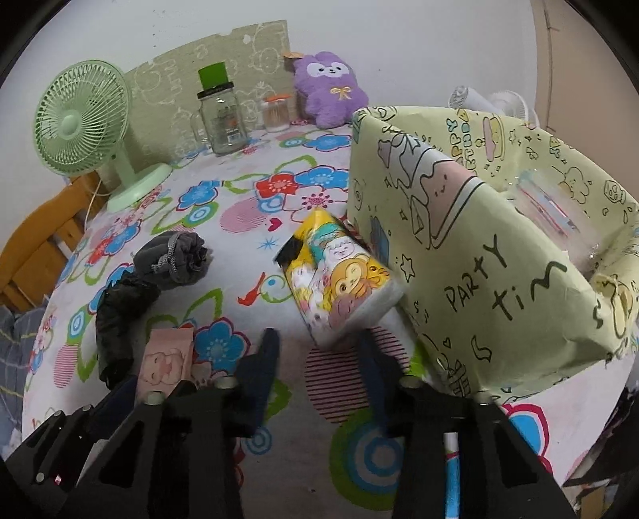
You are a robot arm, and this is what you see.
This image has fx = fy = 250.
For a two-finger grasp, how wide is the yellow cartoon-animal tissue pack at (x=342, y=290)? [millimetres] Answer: 48 mm.
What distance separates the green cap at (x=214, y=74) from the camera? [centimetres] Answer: 29.8 cm.
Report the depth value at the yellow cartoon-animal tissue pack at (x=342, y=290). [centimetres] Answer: 11.1 cm.
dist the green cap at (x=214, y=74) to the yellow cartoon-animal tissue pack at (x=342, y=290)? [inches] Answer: 17.6 in.
